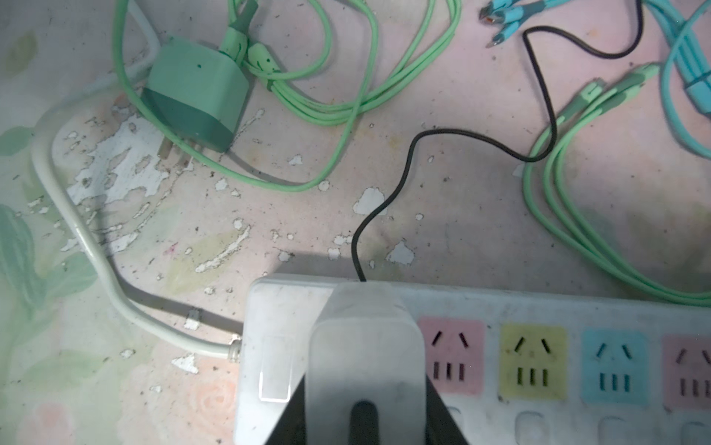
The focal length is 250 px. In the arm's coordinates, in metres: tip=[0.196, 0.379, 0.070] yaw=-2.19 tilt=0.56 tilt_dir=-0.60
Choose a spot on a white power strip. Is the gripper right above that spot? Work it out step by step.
White power strip: pixel (556, 369)
Going straight down, the gripper lands at: (359, 376)
Error right in the picture ≈ 0.097 m
Error up in the picture ≈ -0.011 m (as if seen from straight overhead; perspective puts the point's pixel above the landing spot)
Picture right, in the arm's axes = (cos(yaw), sin(yaw)) = (cos(-2.19), sin(-2.19)) = (-0.580, -0.814)
Picture up, in the arm's axes = (-sin(yaw), cos(yaw)) = (0.814, -0.580)
Move = error right × picture right + error up × picture up = 0.097 × (-0.580, -0.814) + (-0.011) × (0.814, -0.580) = (-0.065, -0.073) m
Target = tip + move = (0.196, 0.379) + (-0.065, -0.073) = (0.131, 0.306) m
Length of the move = √((-0.065)² + (-0.073)²) = 0.098 m
Lined up (within 0.02 m)? 0.098 ≥ 0.02, so no
